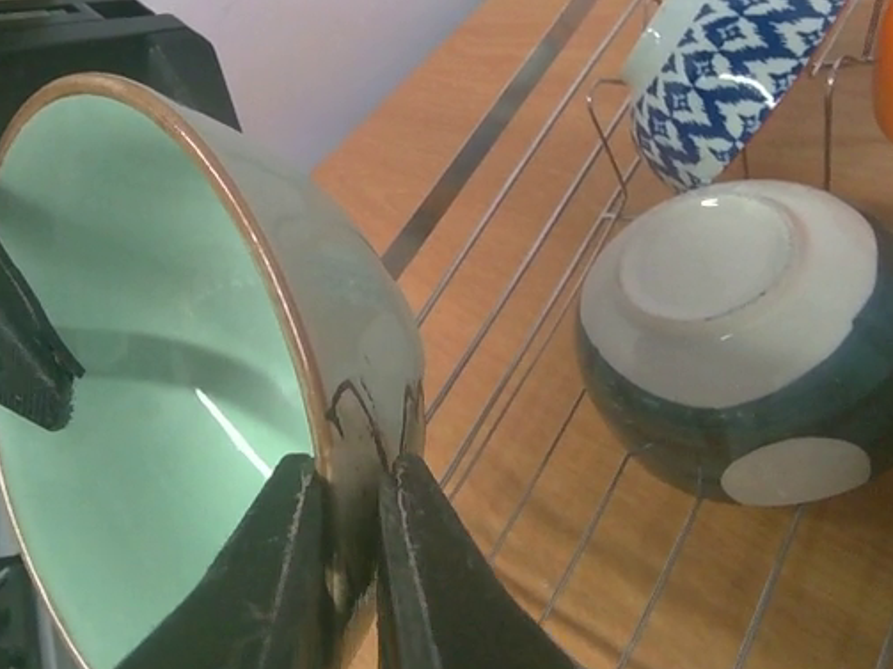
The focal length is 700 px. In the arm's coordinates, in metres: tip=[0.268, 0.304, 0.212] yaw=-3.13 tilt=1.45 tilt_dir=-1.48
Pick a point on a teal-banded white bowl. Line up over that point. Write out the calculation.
Teal-banded white bowl: at (753, 343)
Where the gripper would land: below the image
Error right in the image ~ 0.065 m
Error up in the image ~ 0.092 m
Image right, in the arm's axes = (cos(yaw), sin(yaw)) = (cos(-3.13), sin(-3.13)) = (-1.000, -0.012)
Image up, in the arm's axes = (-sin(yaw), cos(yaw)) = (0.012, -1.000)
Move = error right * image right + error up * image up = 0.065 * (-1.000, -0.012) + 0.092 * (0.012, -1.000) = (-0.064, -0.093) m
Goal = tip + move = (0.268, 0.304) + (-0.064, -0.093) = (0.204, 0.211) m
Distance to move = sqrt((-0.064)**2 + (-0.093)**2) = 0.113 m
Lined up to begin with (within 0.02 m)? 0.113 >= 0.02, so no
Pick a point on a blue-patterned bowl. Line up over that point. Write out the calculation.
Blue-patterned bowl: at (744, 39)
Where the gripper would land: below the image
Error right in the image ~ 0.122 m
Error up in the image ~ 0.201 m
Image right, in the arm's axes = (cos(yaw), sin(yaw)) = (cos(-3.13), sin(-3.13)) = (-1.000, -0.012)
Image up, in the arm's axes = (-sin(yaw), cos(yaw)) = (0.012, -1.000)
Move = error right * image right + error up * image up = 0.122 * (-1.000, -0.012) + 0.201 * (0.012, -1.000) = (-0.120, -0.202) m
Goal = tip + move = (0.268, 0.304) + (-0.120, -0.202) = (0.148, 0.102) m
Distance to move = sqrt((-0.120)**2 + (-0.202)**2) = 0.235 m
Lined up to begin with (within 0.02 m)? 0.235 >= 0.02, so no
